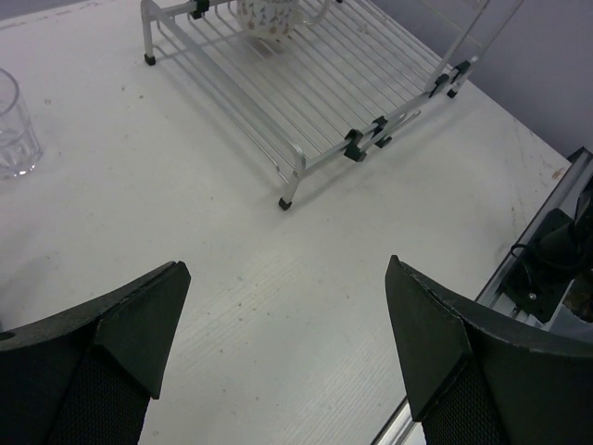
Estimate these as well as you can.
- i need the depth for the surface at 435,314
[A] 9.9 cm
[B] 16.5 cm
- [A]
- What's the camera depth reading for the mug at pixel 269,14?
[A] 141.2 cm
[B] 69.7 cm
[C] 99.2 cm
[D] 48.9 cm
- [D]
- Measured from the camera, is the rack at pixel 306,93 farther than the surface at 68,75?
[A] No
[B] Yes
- [B]
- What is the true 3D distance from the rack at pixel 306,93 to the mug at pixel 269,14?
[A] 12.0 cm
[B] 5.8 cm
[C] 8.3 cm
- [A]
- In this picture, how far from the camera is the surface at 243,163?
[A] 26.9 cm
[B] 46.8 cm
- [B]
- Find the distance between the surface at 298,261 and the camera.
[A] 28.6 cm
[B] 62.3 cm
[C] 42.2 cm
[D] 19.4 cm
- [C]
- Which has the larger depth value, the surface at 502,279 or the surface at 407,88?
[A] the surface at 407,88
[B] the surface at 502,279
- [A]
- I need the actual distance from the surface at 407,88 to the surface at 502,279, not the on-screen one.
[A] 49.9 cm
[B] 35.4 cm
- [B]
